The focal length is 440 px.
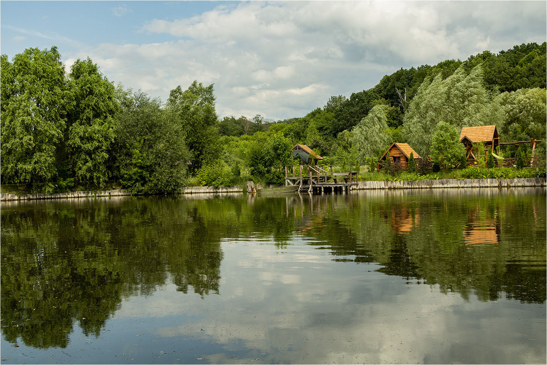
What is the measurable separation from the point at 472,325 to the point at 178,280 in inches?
264

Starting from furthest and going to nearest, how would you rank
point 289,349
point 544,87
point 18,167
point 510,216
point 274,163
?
point 544,87 > point 274,163 > point 18,167 > point 510,216 > point 289,349

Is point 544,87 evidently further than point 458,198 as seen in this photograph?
Yes

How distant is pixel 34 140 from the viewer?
50.4m

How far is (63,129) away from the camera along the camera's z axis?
177 ft

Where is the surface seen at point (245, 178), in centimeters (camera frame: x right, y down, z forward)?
(-355, -49, 5694)

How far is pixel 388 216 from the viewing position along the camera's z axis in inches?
912

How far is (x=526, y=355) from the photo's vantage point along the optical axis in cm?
644

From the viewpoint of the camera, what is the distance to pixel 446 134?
52.0 m

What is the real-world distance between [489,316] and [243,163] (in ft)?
173

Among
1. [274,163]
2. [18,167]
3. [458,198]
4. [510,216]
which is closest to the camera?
[510,216]

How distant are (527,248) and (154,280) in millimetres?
10945

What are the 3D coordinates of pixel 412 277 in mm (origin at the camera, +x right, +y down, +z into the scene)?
(3319, 2269, 10570)

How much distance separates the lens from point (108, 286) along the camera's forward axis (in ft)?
34.6

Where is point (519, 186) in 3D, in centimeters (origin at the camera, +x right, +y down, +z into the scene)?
(2583, 40, 4647)

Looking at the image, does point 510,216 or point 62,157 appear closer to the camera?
point 510,216

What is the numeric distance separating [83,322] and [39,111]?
165 feet

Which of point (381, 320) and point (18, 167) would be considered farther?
point (18, 167)

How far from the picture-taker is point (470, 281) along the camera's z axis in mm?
10102

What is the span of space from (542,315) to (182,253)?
33.0 feet

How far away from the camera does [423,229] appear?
17953 millimetres

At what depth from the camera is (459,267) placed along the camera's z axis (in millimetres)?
11250

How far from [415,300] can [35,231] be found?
60.2 ft
